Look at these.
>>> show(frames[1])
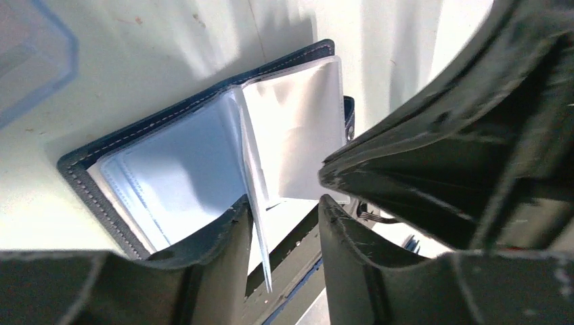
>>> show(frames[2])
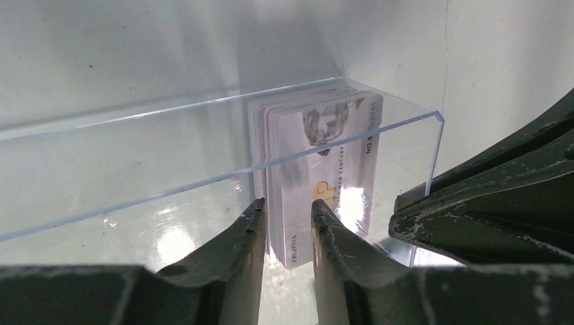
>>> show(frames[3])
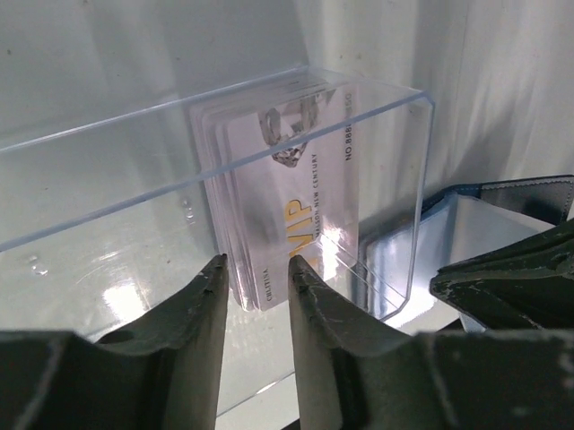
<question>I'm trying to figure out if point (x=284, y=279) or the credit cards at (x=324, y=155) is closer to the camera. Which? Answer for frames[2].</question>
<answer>Looks like the credit cards at (x=324, y=155).</answer>
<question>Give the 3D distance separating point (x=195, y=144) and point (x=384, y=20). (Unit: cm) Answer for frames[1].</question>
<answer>I'd say 18.7 cm.</answer>
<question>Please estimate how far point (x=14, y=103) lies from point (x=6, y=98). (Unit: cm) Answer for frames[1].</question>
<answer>~0.2 cm</answer>
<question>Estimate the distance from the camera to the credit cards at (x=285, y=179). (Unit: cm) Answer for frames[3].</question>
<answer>14.2 cm, roughly.</answer>
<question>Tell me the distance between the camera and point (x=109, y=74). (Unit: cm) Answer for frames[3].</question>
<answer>12.3 cm from the camera.</answer>
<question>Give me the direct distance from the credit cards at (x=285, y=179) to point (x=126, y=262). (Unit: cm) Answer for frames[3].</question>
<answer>I'd say 7.5 cm.</answer>
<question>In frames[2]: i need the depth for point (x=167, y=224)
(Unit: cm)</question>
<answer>I'd estimate 16.4 cm.</answer>
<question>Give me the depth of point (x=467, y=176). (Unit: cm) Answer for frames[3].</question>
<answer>Its depth is about 26.7 cm.</answer>
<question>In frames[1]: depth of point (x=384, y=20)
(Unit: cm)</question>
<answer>Point (x=384, y=20) sits about 23.8 cm away.</answer>
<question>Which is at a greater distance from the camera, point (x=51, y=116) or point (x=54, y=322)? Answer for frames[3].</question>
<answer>Point (x=54, y=322) is farther.</answer>
